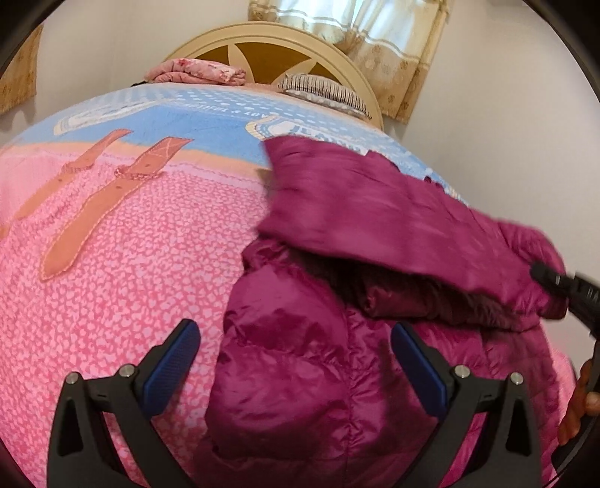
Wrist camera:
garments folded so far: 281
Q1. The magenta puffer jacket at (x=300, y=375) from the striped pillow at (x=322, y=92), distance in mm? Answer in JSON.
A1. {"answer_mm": 1523}

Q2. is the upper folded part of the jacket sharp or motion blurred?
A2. somewhat motion blurred

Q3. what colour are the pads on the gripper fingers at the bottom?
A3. dark blue

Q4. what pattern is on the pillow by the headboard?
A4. stripes

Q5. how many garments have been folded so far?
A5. 281 garments

